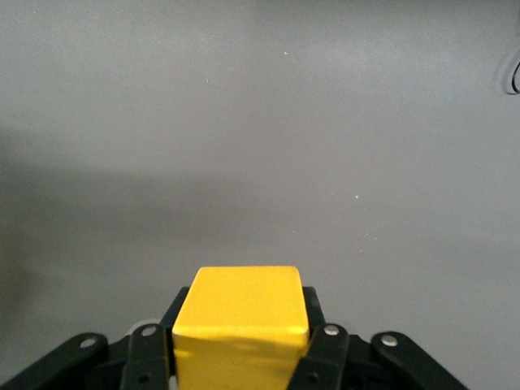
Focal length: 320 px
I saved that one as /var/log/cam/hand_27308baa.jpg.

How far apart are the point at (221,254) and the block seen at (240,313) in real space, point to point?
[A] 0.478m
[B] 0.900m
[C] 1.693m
[A] 0.478m
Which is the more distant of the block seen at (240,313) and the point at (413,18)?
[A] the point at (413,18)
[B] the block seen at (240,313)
[A] the point at (413,18)
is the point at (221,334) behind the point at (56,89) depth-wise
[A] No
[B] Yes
[A] No
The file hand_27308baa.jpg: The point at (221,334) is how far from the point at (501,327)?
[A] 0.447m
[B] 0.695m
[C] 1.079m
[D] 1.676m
[B] 0.695m
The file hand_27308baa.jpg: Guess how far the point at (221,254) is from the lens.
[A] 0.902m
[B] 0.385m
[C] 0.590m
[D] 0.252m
[C] 0.590m
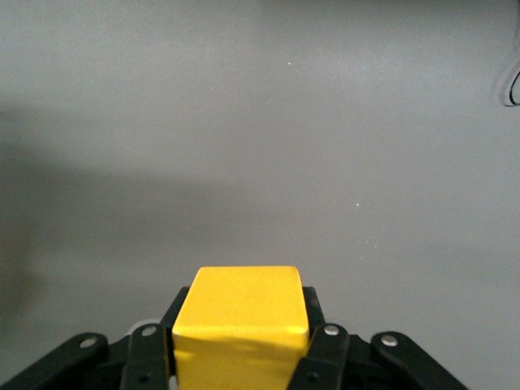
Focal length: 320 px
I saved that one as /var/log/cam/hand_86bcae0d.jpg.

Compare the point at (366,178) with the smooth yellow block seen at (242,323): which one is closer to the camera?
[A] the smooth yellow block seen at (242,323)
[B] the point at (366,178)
[A] the smooth yellow block seen at (242,323)
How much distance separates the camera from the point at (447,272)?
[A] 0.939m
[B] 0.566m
[B] 0.566m
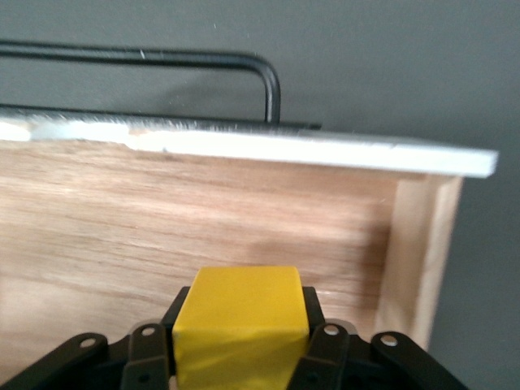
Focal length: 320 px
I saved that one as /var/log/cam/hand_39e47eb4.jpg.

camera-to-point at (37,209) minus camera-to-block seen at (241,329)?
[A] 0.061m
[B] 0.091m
[B] 0.091m
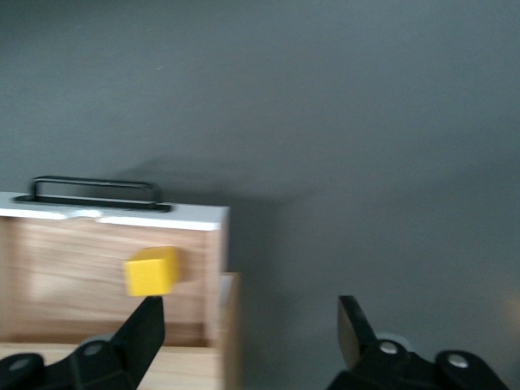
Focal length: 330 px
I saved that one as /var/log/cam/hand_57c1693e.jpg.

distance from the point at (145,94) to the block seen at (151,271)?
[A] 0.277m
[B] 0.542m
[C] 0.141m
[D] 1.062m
[A] 0.277m
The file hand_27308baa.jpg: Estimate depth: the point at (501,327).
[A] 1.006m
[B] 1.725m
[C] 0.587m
[C] 0.587m
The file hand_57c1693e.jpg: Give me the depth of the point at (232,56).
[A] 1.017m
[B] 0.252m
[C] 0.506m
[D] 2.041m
[C] 0.506m
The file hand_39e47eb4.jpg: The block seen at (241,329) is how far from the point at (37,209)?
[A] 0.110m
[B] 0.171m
[B] 0.171m
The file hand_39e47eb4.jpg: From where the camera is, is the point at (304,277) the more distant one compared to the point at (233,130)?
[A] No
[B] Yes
[B] Yes
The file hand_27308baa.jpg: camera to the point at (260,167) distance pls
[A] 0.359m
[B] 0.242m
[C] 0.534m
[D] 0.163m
[C] 0.534m
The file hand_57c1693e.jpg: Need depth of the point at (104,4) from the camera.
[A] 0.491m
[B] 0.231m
[A] 0.491m
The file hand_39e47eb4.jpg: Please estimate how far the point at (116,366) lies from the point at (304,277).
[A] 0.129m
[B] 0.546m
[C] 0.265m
[A] 0.129m
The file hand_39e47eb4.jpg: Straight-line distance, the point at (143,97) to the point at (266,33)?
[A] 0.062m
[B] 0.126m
[B] 0.126m
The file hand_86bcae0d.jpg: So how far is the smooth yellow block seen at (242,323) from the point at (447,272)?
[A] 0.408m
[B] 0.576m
[B] 0.576m
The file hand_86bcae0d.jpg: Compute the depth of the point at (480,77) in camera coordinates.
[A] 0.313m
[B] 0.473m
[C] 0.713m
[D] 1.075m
[B] 0.473m
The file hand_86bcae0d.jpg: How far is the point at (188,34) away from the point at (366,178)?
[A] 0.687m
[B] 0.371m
[B] 0.371m
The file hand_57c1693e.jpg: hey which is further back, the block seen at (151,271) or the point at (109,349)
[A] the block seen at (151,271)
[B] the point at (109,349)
[A] the block seen at (151,271)
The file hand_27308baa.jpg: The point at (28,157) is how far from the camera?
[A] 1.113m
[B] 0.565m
[B] 0.565m
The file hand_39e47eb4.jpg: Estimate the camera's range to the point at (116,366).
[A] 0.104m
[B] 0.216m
[A] 0.104m
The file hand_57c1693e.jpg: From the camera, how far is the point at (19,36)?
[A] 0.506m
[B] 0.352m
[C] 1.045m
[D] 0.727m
[A] 0.506m
